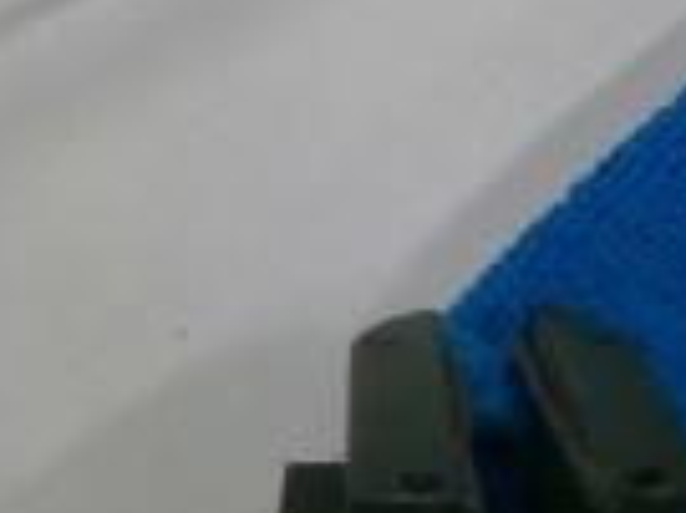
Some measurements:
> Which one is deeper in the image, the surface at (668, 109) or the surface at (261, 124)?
the surface at (261, 124)
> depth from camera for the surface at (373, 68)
5.5 in
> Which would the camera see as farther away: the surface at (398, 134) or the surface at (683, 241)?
the surface at (398, 134)
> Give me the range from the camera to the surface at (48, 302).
4.6 in
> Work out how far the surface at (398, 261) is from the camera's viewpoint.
4.9 in
